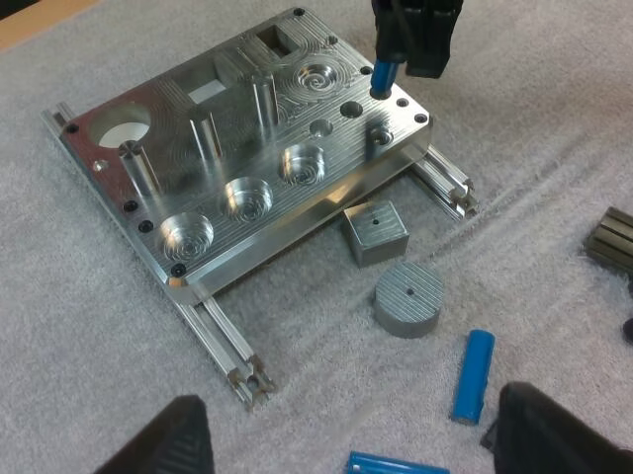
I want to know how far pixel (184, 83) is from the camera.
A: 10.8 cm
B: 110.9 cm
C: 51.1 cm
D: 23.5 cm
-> C: 51.1 cm
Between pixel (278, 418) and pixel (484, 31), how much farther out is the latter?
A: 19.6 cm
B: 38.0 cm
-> A: 19.6 cm
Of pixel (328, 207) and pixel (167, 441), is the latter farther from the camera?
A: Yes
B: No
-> B: No
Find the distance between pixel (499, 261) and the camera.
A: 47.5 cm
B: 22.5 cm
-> A: 47.5 cm
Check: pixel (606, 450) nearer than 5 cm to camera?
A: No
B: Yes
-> A: No
